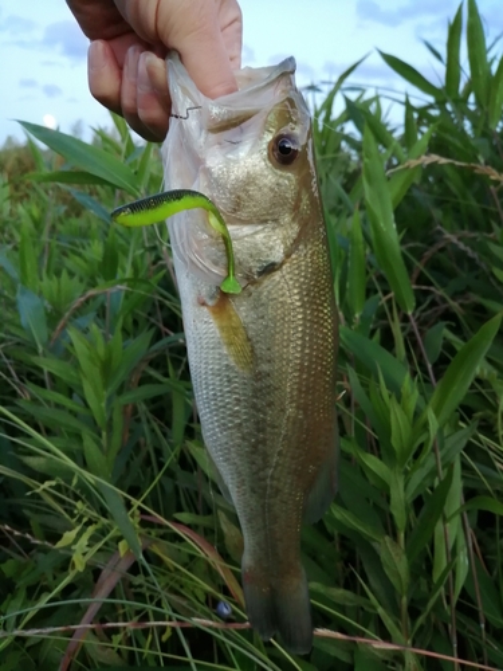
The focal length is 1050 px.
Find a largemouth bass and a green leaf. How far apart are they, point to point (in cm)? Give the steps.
Largemouth bass: at (259, 324), depth ~ 63.0 cm
Green leaf: at (384, 224), depth ~ 76.4 cm
Difference across the image ~ 11.8 cm
Depth difference = 76.4 - 63.0 = 13.4 cm
Distance = sqrt(difference across the image**2 + depth difference**2) = sqrt(11.8**2 + 13.4**2) = 17.9 cm
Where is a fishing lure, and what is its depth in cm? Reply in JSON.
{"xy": [171, 208], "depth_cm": 52.4}
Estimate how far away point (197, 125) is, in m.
0.636
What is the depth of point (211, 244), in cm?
63.9
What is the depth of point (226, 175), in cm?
64.6
